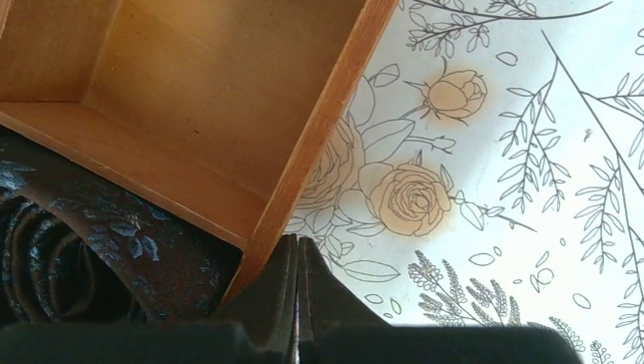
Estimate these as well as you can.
[request] What's the depth to point (366, 55)? A rough figure will do.
[reply] 101 mm
[request] Point (587, 227) is it farther from camera than point (64, 188)? Answer yes or no.
[reply] Yes
[request] I'm checking: point (136, 253) further than 70 mm from the camera? Answer yes or no.
[reply] Yes
[request] How far back from the lens is point (33, 89)? A rough figure will do.
[reply] 132 mm
[request] Point (136, 253) to point (385, 201), how far? A rough figure will do.
[reply] 89 mm
